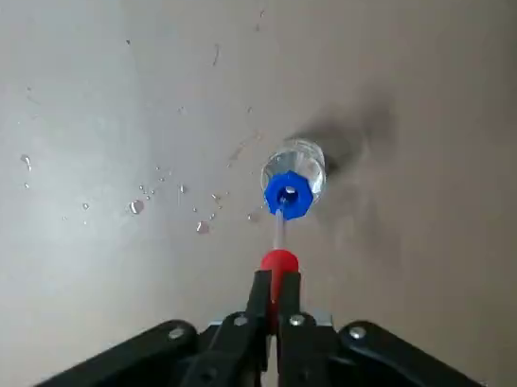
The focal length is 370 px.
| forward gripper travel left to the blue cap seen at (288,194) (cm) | 13 |
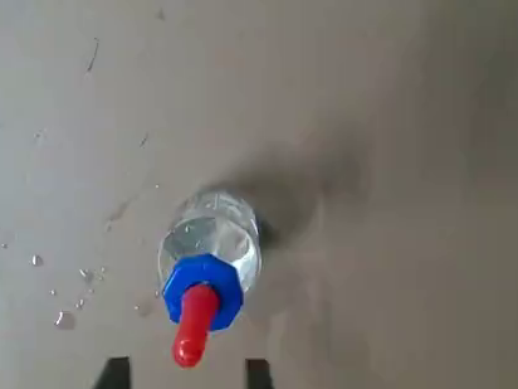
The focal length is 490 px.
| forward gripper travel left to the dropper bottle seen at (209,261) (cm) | 7 |
